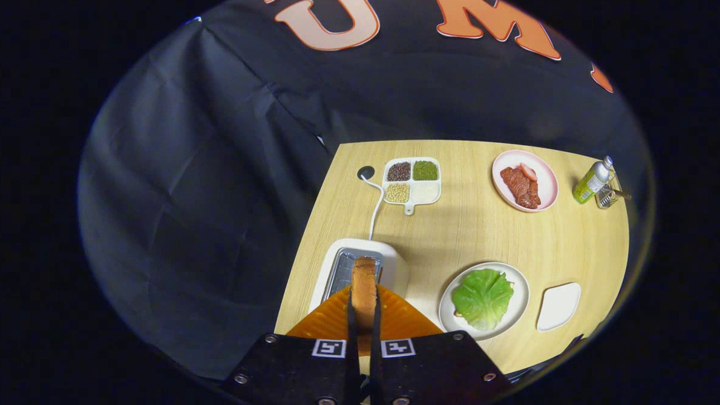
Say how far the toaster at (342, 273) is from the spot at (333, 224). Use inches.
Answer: Approx. 10.0 in
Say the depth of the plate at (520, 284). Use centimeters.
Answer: Approx. 27.5 cm
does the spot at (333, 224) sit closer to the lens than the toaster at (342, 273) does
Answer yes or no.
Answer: No
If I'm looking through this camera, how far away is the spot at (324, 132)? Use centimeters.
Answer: Approx. 87.7 cm
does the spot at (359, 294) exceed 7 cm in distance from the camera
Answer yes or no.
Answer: Yes
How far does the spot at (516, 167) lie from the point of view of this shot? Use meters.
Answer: Approx. 0.419 m
